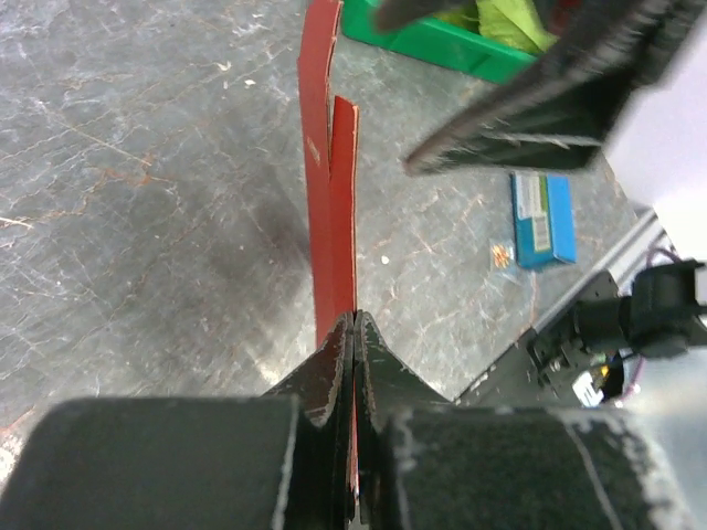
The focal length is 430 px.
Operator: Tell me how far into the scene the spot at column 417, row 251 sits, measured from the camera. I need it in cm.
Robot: I'd say 43.6 cm.
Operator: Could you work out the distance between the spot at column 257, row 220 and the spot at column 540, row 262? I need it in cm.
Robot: 31.5 cm
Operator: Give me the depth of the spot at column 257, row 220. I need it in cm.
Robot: It's about 36.1 cm away.
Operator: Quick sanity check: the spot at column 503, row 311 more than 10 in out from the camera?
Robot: yes
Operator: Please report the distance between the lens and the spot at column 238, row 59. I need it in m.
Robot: Around 0.387 m.
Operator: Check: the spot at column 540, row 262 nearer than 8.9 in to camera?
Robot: no
